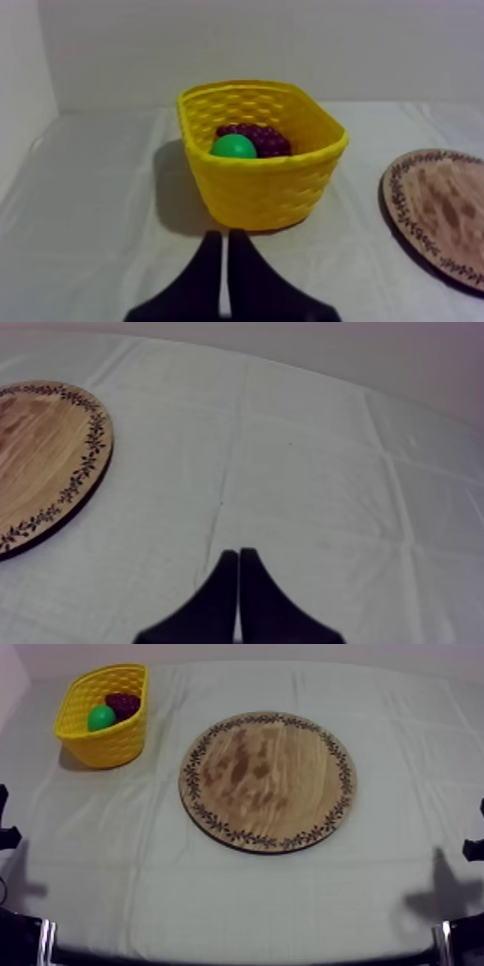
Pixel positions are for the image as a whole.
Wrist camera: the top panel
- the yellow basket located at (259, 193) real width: 17.7 centimeters
